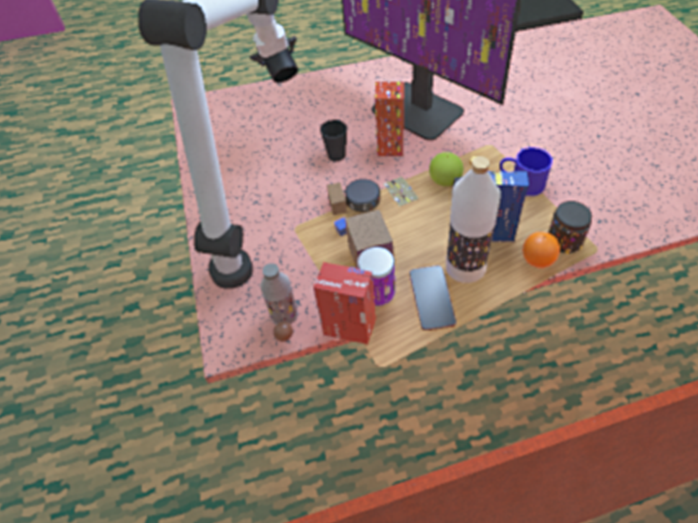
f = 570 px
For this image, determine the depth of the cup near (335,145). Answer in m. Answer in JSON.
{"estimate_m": 1.40}
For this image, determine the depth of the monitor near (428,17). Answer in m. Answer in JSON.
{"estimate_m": 1.31}
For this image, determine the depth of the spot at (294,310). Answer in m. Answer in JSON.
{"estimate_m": 1.16}
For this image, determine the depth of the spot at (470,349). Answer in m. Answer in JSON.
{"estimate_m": 2.01}
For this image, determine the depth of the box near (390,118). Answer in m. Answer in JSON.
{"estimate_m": 1.35}
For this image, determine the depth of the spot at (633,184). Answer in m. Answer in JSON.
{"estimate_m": 1.34}
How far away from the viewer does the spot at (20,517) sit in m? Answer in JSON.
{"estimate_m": 1.82}
